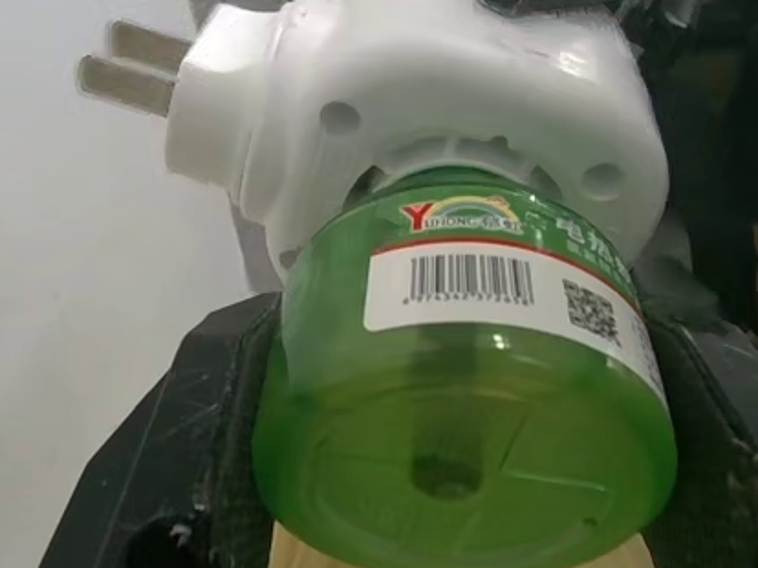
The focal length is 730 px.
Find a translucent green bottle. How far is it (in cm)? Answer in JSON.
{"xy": [464, 426], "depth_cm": 6.7}
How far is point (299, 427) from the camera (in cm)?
6.8
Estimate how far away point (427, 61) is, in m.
0.091
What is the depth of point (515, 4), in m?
0.100
